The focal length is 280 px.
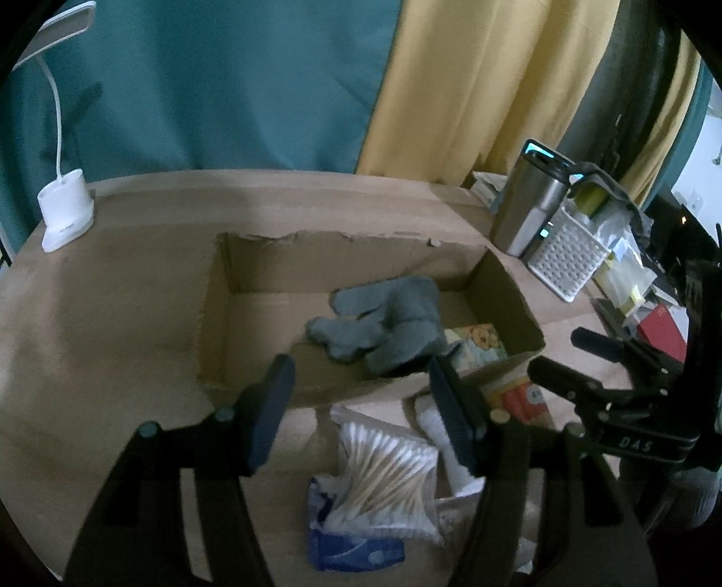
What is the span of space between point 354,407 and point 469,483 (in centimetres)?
10.3

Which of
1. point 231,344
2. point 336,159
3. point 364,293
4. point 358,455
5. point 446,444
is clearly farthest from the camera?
point 336,159

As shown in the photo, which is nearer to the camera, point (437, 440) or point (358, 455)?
point (358, 455)

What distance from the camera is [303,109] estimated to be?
356mm

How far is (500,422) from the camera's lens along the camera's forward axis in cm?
7.0

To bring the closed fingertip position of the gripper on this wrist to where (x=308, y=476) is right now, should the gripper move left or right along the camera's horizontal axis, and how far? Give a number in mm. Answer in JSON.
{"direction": "left", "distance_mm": 34}

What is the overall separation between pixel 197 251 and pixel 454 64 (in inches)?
17.85

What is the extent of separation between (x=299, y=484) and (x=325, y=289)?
171 millimetres

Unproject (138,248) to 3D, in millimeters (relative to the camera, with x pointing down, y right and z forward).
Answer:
(-52, -264, 251)

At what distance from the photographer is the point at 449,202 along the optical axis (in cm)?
48.1

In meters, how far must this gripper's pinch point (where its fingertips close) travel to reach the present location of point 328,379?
0.087

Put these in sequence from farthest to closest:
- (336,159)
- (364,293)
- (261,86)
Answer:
1. (336,159)
2. (261,86)
3. (364,293)

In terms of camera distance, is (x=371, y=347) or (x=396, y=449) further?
(x=371, y=347)

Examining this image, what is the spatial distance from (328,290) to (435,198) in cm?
32.3

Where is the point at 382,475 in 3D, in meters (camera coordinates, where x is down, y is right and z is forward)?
(0.106, 0.013, 0.134)

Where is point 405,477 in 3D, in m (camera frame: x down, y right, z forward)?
(0.110, 0.028, 0.136)

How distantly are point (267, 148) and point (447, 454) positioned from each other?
1.559 feet

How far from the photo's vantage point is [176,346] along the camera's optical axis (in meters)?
0.195

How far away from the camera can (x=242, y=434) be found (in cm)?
6.8

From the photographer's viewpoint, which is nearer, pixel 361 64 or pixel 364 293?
pixel 364 293

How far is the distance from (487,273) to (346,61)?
0.354 metres

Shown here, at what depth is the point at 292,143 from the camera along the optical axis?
1.328 ft

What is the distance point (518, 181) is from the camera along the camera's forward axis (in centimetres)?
33.0

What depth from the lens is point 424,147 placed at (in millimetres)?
449

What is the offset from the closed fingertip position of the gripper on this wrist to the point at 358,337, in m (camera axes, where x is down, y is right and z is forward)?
(0.002, 0.000, 0.090)

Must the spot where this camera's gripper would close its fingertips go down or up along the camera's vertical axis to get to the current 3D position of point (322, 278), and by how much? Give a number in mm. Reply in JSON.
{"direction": "up", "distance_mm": 47}

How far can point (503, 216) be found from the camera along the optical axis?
14.85 inches
